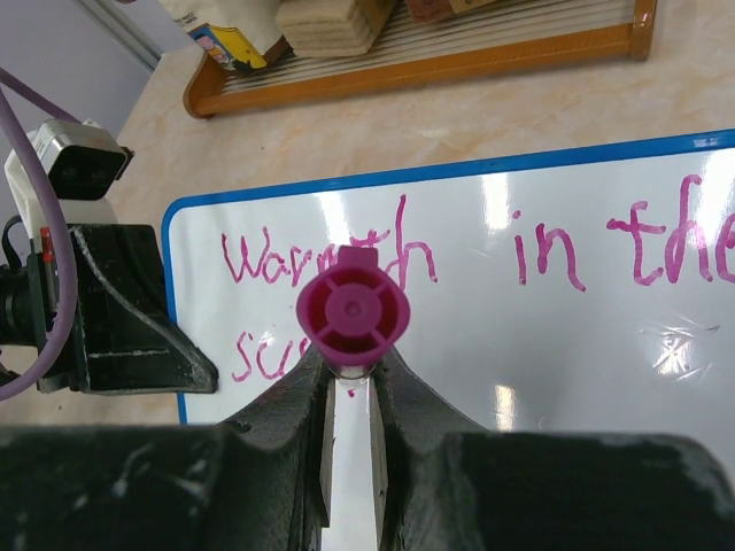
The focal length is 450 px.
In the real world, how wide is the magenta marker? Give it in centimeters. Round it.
2

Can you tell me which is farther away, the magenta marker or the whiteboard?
whiteboard

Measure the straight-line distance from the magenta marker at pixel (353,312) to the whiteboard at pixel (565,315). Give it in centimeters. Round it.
11

